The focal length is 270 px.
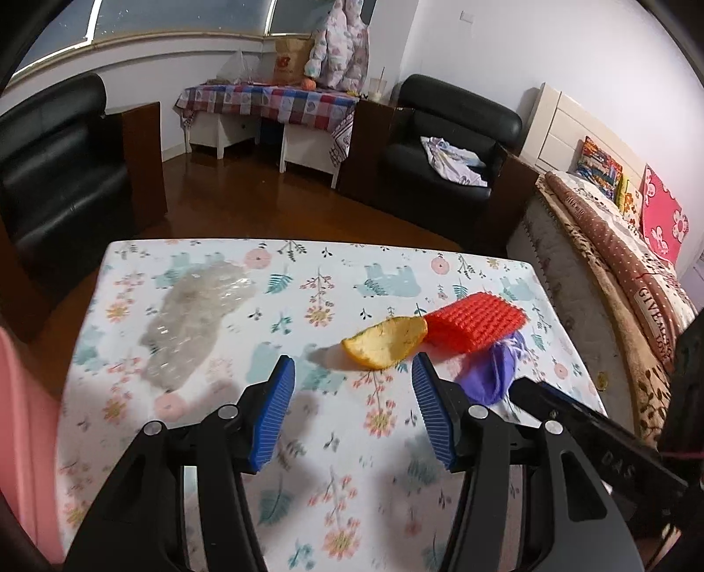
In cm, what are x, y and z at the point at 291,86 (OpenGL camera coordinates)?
(-35.1, 115.2, -119.3)

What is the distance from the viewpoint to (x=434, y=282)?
265 mm

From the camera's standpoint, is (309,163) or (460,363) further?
(309,163)

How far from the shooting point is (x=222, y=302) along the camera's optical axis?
0.165 m

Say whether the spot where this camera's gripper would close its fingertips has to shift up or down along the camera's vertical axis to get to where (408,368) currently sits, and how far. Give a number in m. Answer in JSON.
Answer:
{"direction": "down", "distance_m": 0.024}

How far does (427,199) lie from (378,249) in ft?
3.474

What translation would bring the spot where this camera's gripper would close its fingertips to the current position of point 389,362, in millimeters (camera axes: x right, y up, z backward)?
(26, -17, -57)

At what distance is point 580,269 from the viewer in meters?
0.564

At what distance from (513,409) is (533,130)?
5.925 ft

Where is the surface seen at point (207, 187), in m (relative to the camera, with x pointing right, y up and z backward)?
(-0.795, 0.558, -1.253)

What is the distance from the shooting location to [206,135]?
1458 mm

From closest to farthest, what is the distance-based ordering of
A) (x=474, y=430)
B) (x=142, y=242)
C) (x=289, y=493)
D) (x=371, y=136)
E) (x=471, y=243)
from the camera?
(x=474, y=430) < (x=289, y=493) < (x=142, y=242) < (x=371, y=136) < (x=471, y=243)

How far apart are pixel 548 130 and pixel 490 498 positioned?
1.954 metres

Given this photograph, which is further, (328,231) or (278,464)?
(328,231)

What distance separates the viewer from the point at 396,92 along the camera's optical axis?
1424 millimetres

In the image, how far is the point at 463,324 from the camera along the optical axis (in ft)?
0.595

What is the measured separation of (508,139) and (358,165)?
983 mm

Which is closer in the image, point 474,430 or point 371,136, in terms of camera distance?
point 474,430

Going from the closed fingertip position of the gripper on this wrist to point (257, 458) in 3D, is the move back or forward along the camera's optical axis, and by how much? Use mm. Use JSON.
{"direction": "back", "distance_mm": 67}

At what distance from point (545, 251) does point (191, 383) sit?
106.7 centimetres

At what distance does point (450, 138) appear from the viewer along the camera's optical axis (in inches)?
52.56

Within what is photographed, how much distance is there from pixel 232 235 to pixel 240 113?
88.0cm

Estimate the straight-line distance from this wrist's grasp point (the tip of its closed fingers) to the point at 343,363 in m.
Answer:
0.059

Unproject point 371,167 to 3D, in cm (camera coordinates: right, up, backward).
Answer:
(8.9, 59.3, -122.1)

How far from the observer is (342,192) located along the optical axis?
1.395 meters

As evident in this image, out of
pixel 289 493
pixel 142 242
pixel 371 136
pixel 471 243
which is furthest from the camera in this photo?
pixel 471 243

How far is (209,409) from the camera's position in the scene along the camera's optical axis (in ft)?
0.458
